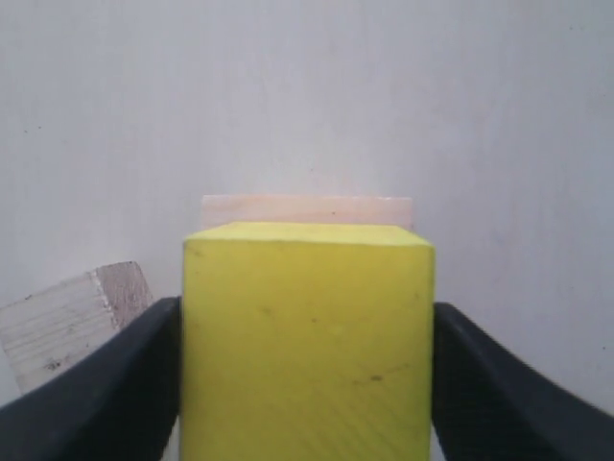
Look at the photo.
Input: I'd like to know the distance between the surface at (375, 32) and the surface at (160, 381).
Output: 0.216 metres
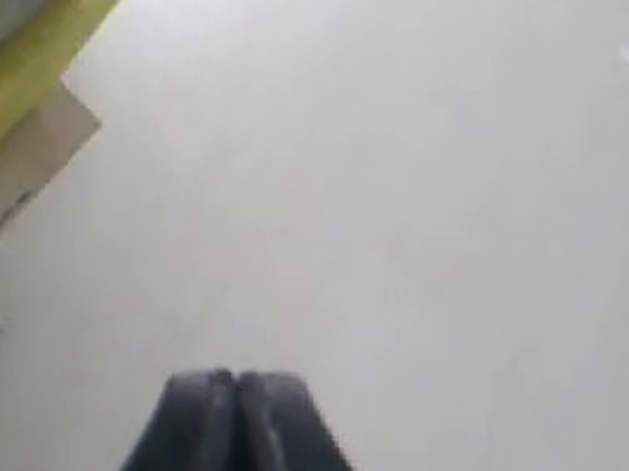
Input: I'd like to know the distance between the surface at (349, 85) and the surface at (557, 363).
Output: 0.119 metres
